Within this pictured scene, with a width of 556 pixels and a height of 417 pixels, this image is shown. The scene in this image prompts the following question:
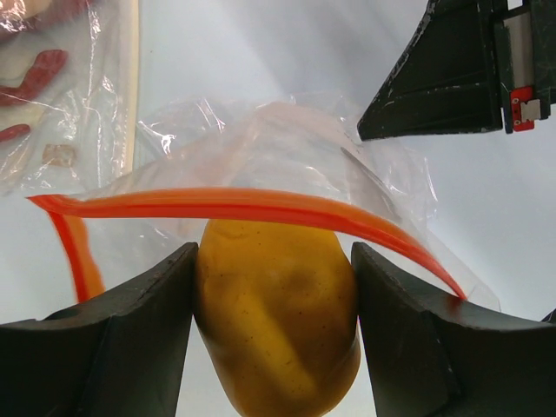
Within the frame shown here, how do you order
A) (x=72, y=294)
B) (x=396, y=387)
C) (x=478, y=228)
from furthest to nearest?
(x=478, y=228) > (x=72, y=294) > (x=396, y=387)

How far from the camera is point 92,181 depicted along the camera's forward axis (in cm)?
24.2

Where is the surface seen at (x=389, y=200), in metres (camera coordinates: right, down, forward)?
(0.087, -0.006, 0.265)

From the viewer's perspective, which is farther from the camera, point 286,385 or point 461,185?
point 461,185

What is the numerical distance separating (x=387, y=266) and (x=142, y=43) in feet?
0.816

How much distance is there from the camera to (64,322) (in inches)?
2.59

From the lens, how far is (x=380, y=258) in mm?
122

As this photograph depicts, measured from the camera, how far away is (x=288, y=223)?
120 mm

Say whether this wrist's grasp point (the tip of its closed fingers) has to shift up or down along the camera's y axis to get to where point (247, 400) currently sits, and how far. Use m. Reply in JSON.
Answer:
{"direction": "down", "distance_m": 0.043}

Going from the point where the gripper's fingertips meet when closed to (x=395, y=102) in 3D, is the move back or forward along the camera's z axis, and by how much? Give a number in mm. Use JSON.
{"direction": "forward", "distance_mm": 40}

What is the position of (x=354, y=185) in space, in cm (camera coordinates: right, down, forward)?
(5.8, -1.7, 26.1)

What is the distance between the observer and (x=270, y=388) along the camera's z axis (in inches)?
4.01

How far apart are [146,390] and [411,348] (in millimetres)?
66

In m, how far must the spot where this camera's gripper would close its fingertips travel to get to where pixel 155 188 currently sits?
0.130

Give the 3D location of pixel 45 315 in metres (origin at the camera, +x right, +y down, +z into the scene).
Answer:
(-0.160, 0.075, 0.232)

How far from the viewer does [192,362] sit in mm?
239

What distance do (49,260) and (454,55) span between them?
27.6 cm

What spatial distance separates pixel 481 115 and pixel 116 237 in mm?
236

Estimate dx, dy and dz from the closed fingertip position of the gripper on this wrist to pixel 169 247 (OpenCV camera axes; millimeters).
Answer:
(-75, 10, 90)

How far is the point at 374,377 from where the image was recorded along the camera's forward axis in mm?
112

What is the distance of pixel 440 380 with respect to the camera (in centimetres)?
6.6

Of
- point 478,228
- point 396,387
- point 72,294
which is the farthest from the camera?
point 478,228

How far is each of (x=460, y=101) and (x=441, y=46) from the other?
1.08 inches

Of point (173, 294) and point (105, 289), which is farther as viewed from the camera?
point (105, 289)

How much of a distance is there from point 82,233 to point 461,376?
0.249 metres

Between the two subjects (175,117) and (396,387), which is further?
(175,117)

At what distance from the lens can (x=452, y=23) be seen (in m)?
0.153
